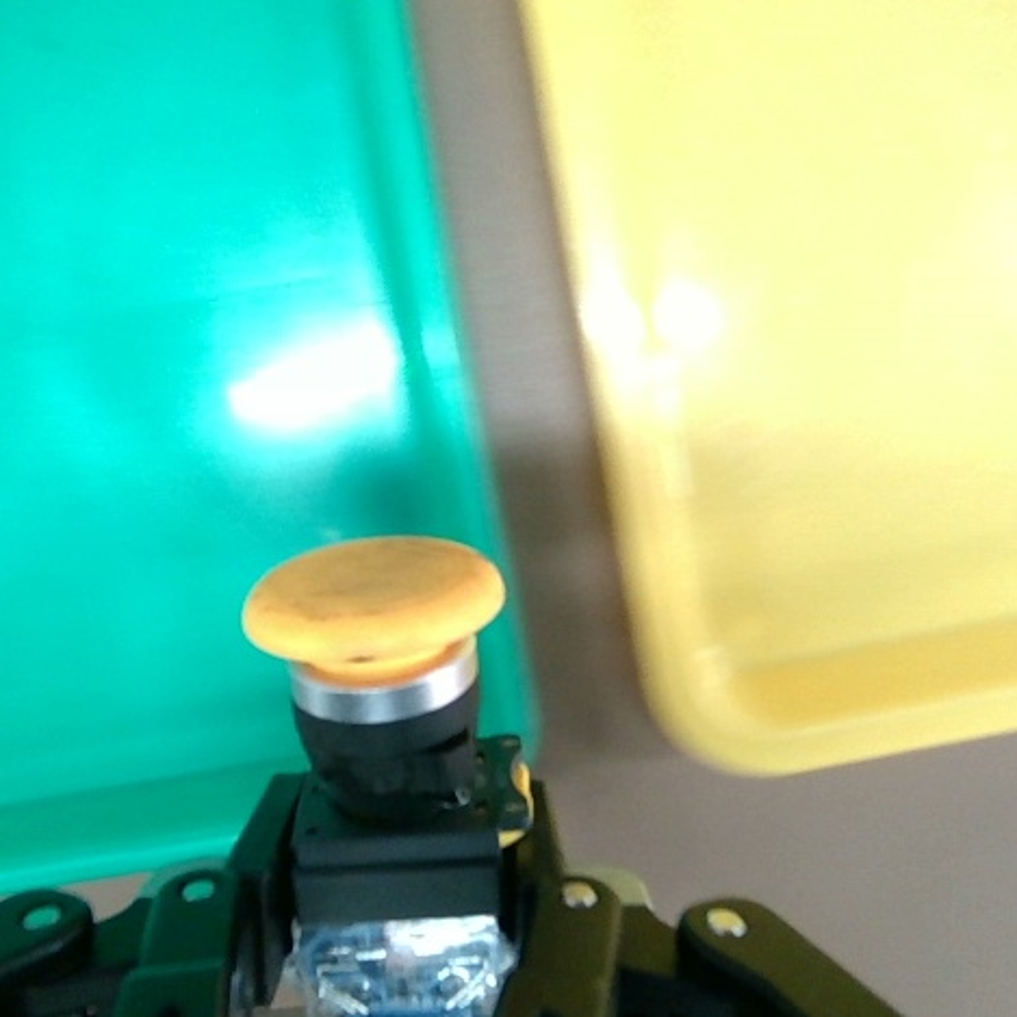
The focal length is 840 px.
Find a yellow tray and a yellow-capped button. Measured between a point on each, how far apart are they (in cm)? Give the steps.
Yellow tray: at (861, 222), depth ~ 25.3 cm
Yellow-capped button: at (369, 612), depth ~ 12.1 cm
Difference in the image plane ~ 17.0 cm
Depth difference = 25.3 - 12.1 = 13.2 cm
Distance = sqrt(difference in the image plane**2 + depth difference**2) = sqrt(17.0**2 + 13.2**2) = 21.5 cm
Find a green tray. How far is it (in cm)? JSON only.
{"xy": [113, 335], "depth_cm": 25.8}
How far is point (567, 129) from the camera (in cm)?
23.7
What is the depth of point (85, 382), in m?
0.26
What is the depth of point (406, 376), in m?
0.26
